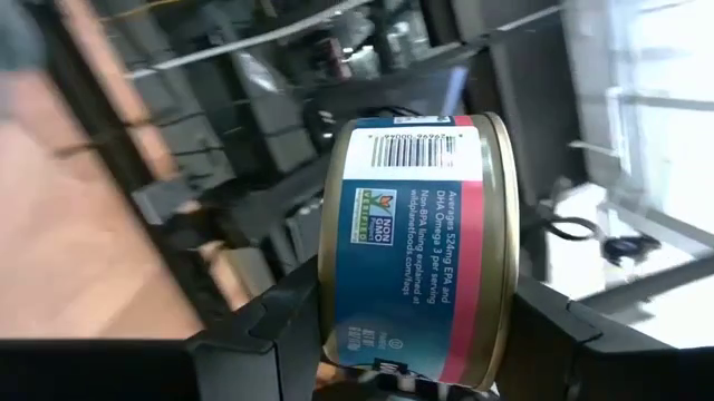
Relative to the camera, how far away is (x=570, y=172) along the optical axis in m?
3.054

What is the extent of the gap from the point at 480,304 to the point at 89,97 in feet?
1.932

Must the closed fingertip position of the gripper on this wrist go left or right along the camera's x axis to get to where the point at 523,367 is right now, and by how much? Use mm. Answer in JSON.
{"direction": "right", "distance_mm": 22}

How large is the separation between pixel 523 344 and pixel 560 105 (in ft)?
10.927

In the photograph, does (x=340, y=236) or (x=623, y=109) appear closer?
(x=340, y=236)

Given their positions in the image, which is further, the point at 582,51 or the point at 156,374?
the point at 582,51

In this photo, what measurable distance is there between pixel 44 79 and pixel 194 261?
295mm

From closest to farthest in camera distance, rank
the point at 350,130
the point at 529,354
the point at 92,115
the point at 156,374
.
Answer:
the point at 156,374, the point at 529,354, the point at 350,130, the point at 92,115

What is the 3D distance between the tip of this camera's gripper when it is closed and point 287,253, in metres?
0.809

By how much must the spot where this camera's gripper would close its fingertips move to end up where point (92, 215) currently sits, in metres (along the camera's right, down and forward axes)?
(-0.326, -0.006, 0.313)

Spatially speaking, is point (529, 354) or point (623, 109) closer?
point (529, 354)

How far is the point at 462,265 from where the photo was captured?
0.080 meters

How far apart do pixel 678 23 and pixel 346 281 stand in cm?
321.5

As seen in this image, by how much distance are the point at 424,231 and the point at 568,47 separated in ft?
11.025

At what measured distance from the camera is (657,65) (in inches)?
96.88

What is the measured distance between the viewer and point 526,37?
8.890ft

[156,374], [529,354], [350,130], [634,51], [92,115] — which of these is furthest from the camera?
[634,51]

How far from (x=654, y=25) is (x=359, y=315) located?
327.7 cm

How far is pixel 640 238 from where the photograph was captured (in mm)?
2785

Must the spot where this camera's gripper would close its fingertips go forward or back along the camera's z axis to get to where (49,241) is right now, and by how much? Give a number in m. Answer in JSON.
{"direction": "forward", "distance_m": 0.249}

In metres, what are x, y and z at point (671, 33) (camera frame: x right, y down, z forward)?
(2.026, -1.115, 2.338)

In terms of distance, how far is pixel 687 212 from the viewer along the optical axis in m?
2.545

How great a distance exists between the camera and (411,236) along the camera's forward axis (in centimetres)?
8.2

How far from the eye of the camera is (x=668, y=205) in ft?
8.675

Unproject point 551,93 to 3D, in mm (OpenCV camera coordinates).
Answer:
(1519, -887, 2851)

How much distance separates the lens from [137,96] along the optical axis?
0.606 metres

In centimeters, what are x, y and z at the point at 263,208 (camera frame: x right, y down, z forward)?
(-14.1, 0.6, 52.9)
